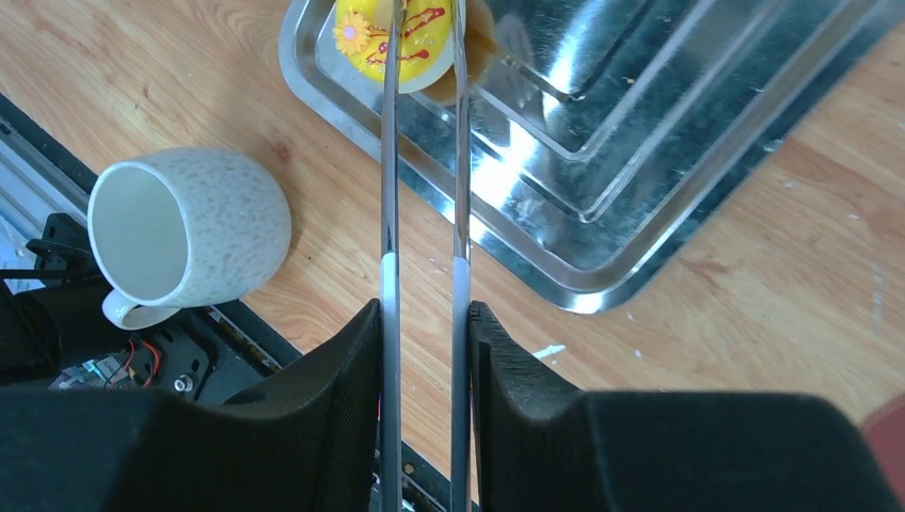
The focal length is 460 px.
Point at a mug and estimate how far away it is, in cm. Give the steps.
Position in the image: (190, 224)
Edges: (169, 150), (206, 304)
Span in the image = sqrt((206 - 169)^2 + (304 - 150)^2) = 158 px
Physical span ≈ 8.7 cm
Depth = focal length * physical span / span in the image = 460 * 8.7 / 158 = 25.3 cm
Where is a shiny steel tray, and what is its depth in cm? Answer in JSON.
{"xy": [642, 95], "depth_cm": 22.5}
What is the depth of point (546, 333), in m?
0.26
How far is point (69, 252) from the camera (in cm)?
37.6
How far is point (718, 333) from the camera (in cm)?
23.2
